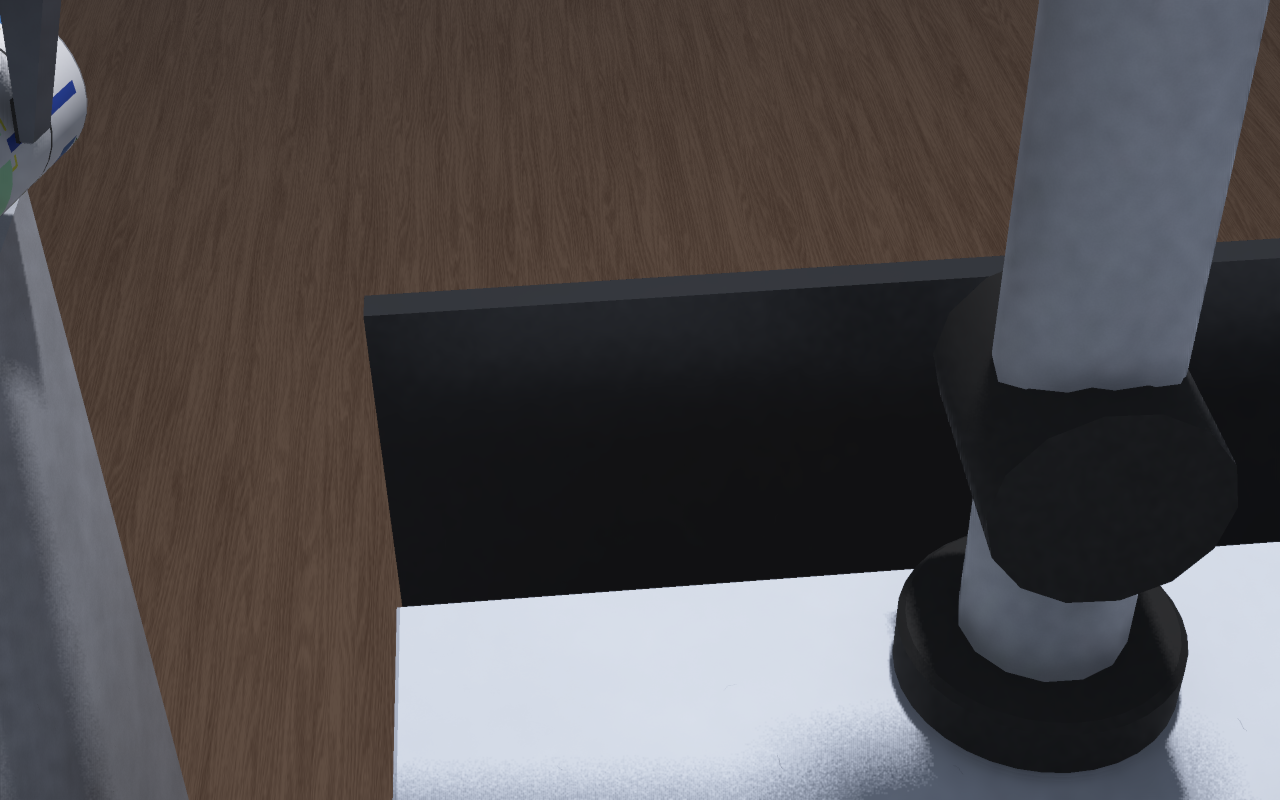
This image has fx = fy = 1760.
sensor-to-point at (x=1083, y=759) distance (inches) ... 32.9
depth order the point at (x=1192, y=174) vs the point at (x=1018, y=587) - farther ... point at (x=1018, y=587)
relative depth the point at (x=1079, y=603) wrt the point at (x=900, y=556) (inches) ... -12.3
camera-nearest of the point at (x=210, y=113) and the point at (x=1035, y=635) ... point at (x=1035, y=635)
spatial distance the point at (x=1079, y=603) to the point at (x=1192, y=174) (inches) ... 9.0
